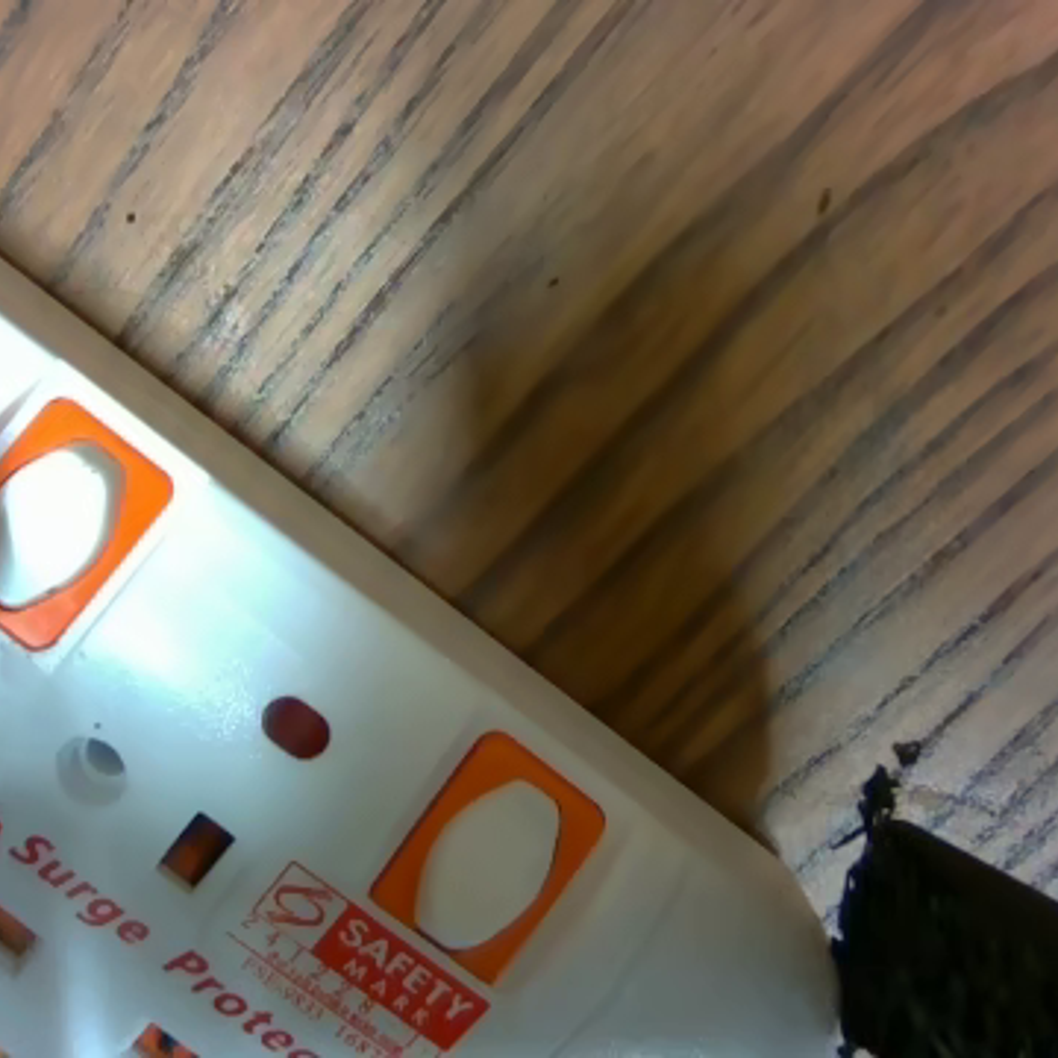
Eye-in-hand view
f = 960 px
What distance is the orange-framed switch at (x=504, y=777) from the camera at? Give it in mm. Maybe 96 millimeters.
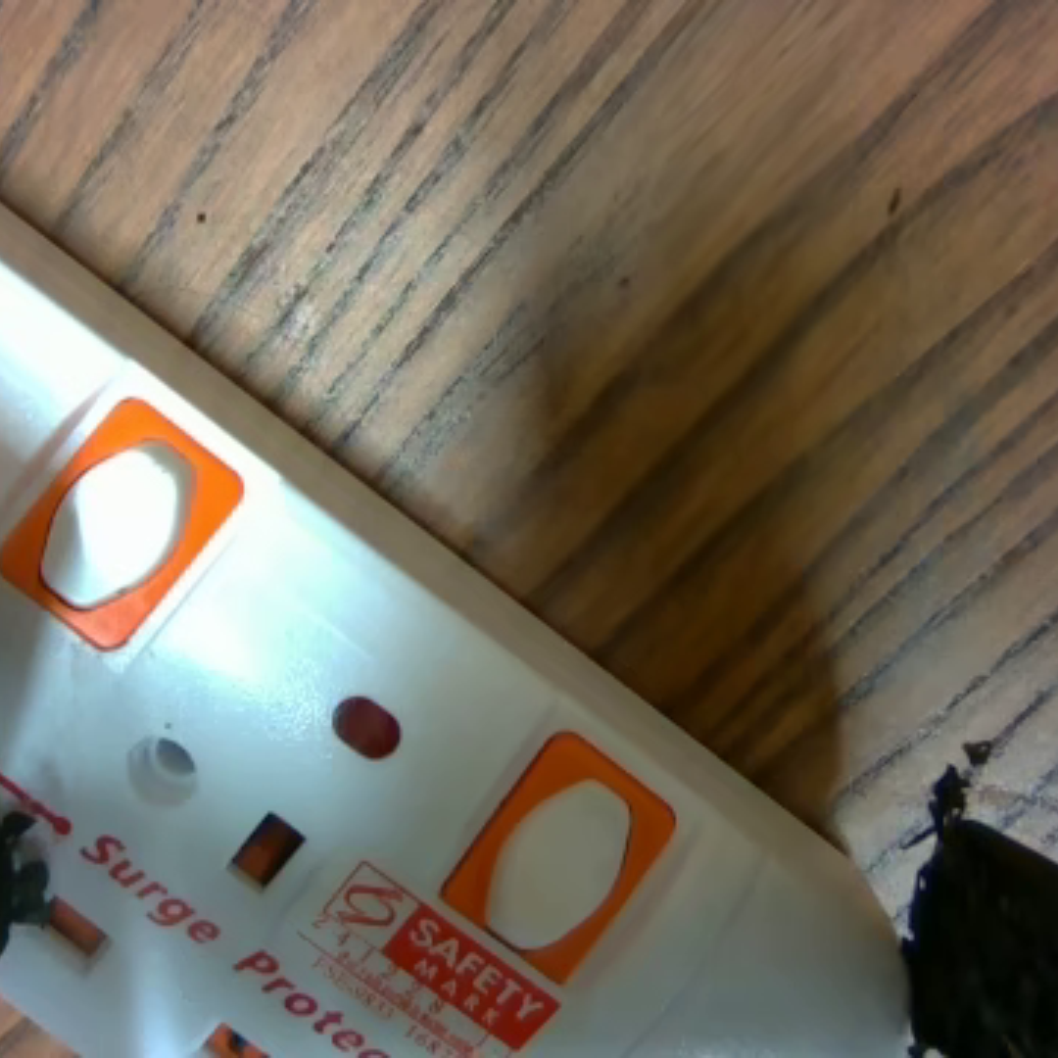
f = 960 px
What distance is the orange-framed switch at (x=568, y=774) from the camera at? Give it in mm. Maybe 96 millimeters.
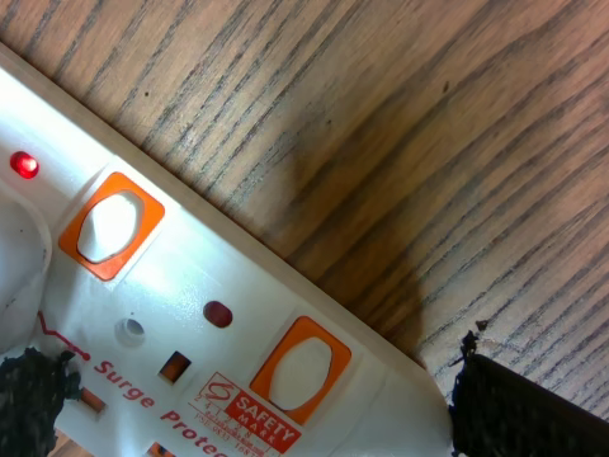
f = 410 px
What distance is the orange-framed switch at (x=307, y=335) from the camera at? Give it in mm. Maybe 96 millimeters.
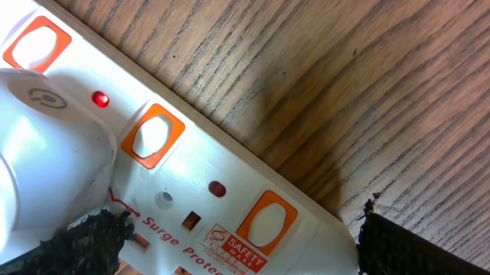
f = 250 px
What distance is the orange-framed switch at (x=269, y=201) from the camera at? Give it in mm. Maybe 96 millimeters.
